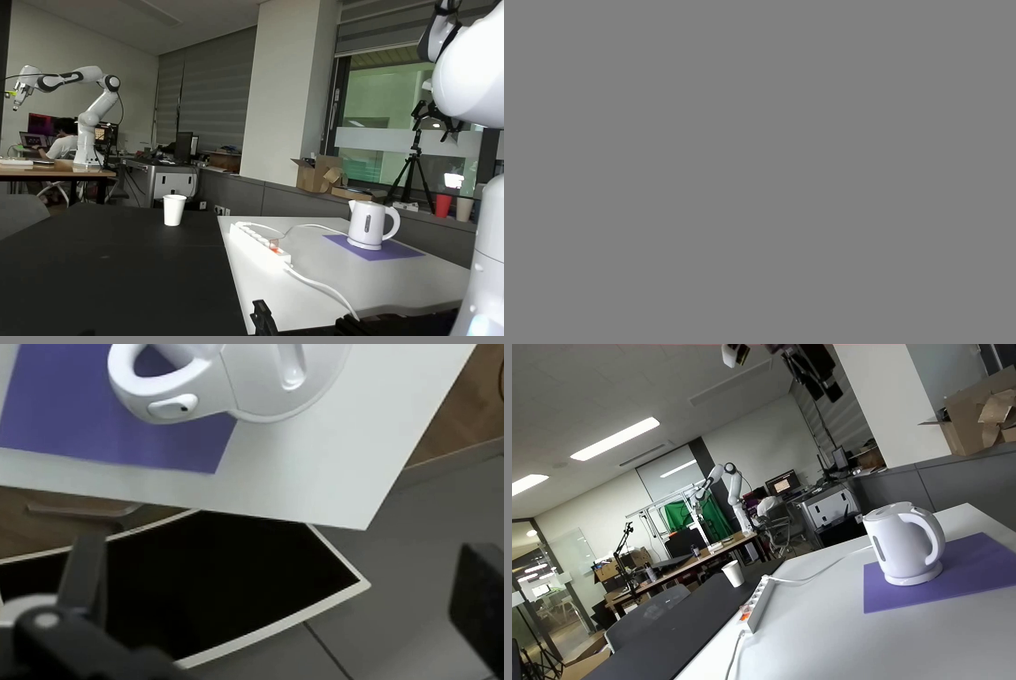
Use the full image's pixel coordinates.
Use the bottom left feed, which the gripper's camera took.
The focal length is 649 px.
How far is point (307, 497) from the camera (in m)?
0.833
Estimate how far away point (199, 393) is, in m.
0.468
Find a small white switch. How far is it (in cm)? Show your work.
Position in the image: (174, 407)
Edge pixels: (152, 415), (197, 403)
Size in pixels = sqrt((197 - 152)^2 + (415 - 403)^2) = 47 px
True size: about 3.4 cm
Distance from the camera = focal length * true size / size in pixels = 649 * 3.4 / 47 = 46.9 cm
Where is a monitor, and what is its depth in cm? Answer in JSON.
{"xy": [212, 575], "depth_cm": 149.5}
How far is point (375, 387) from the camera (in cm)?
77.2
